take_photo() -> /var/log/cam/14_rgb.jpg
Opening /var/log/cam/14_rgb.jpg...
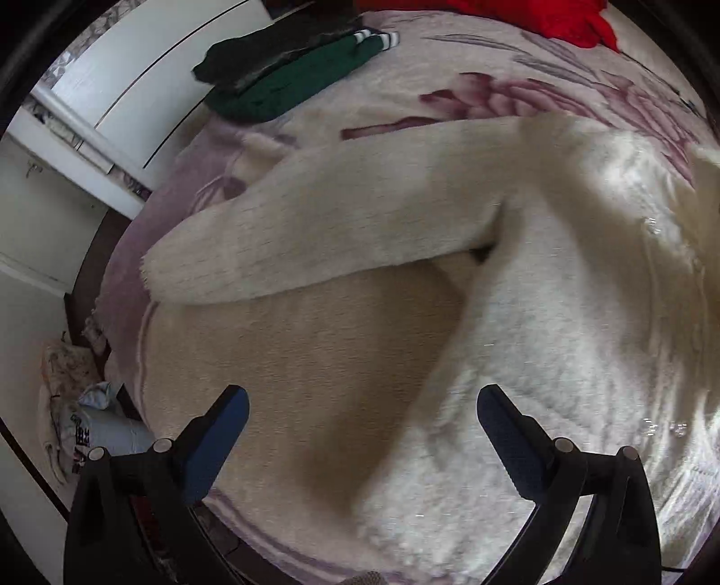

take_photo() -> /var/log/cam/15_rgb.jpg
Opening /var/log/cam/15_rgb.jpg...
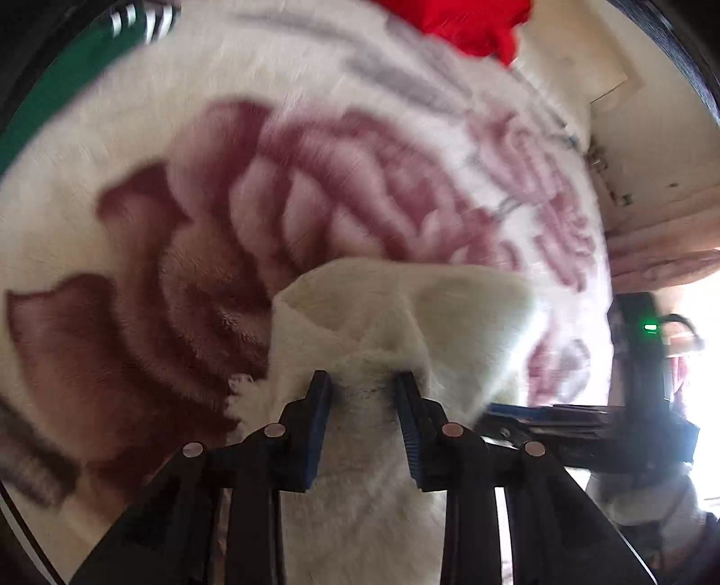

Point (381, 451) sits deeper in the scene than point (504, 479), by 7 centimetres.
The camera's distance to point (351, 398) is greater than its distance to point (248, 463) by 6 centimetres.
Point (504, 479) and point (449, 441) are 2 centimetres apart.
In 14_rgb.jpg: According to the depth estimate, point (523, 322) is 19 centimetres from the camera.
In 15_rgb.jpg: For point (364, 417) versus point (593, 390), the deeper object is point (593, 390).
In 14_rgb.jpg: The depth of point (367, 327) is 23 centimetres.
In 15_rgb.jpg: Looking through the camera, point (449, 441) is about 7 centimetres away.
